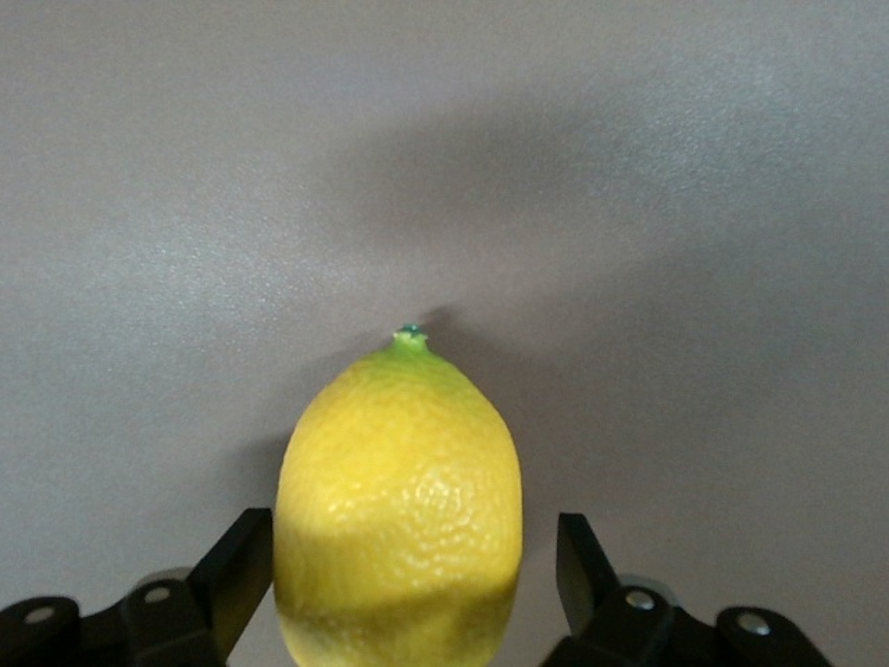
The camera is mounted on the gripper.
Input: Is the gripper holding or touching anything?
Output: The jaws are open around a lemon, with the left one at or very near its side and a clear gap on the right, so it isn't firmly gripped.
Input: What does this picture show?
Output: A yellow lemon with a green stem end sits between the two black jaws of a gripper, against a plain grey surface.
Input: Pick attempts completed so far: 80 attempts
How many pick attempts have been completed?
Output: 80 pick attempts have been completed.
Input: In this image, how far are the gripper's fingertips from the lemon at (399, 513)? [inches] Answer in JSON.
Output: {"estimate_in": 2.4}
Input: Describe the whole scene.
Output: A yellow lemon with a greenish tip lies on a smooth, slightly shiny grey surface. Two black gripper fingers with visible metal fasteners reach in from the bottom, one on each side of the fruit. Soft shadows and pale reflections fall across the surface, and nothing else is in view.
